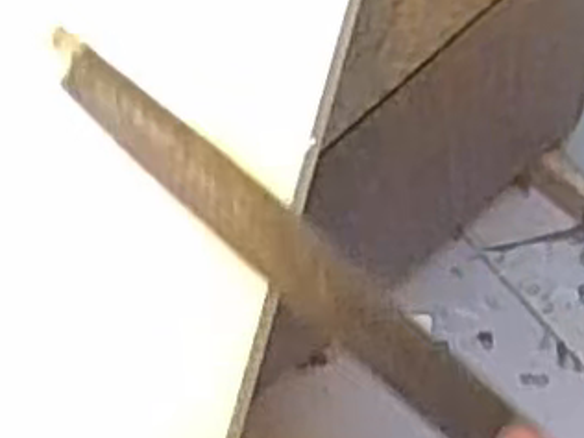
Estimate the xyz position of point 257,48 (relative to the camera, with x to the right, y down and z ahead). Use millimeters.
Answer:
(-10, -48, 361)

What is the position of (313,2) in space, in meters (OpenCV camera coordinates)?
(0.006, -0.061, 0.359)

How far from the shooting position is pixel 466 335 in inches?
48.72

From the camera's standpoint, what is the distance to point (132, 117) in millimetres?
336

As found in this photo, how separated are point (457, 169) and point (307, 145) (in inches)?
35.22

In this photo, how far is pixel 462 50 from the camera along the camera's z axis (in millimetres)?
1207

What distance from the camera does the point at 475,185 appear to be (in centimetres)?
123.0

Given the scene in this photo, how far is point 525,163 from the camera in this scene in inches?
48.47

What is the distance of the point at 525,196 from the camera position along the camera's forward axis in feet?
4.05

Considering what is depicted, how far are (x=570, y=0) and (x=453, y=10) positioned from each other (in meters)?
0.65

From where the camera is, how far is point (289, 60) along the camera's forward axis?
357mm

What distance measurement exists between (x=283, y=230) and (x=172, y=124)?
0.04 m

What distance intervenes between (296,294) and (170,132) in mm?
55

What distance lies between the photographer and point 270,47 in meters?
0.36

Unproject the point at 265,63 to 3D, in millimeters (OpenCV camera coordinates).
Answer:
(-7, -44, 359)

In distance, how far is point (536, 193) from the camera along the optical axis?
1.24 m
